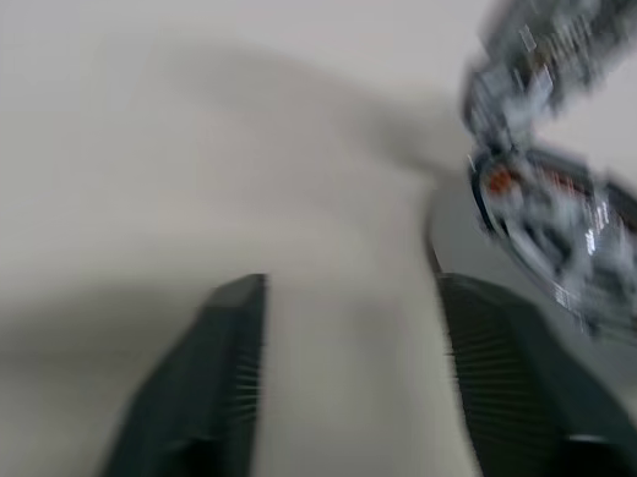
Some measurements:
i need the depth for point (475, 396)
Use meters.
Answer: The depth is 0.081 m.
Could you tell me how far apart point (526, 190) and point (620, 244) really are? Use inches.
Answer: Close to 1.5 in.
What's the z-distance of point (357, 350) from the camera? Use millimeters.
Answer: That's 117 mm.
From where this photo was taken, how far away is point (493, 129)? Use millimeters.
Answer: Roughly 173 mm from the viewpoint.
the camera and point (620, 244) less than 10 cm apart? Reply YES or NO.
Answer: NO
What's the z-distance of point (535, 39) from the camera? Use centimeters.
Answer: Looks like 15.5 cm.
